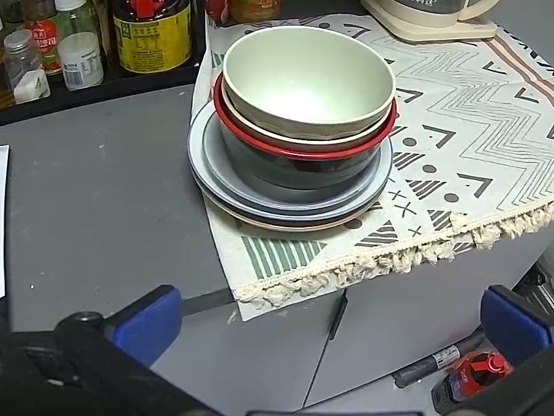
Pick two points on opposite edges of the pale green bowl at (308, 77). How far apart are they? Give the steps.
True span ≈ 15.0 cm
Opposite edges: (224, 77), (394, 88)
Span in pixels = √((394 - 224)² + (88 - 77)²) = 170 px
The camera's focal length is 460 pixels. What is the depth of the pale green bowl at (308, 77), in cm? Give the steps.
Distance = focal length × true span / span in pixels = 460 × 15.0 / 170 = 40.6 cm
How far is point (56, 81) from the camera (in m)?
0.50
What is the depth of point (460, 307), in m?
0.82
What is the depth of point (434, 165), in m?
0.51
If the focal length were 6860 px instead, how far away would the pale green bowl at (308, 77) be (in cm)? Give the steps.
Distance = focal length × true span / span in pixels = 6860 × 15.0 / 170 = 605.3 cm
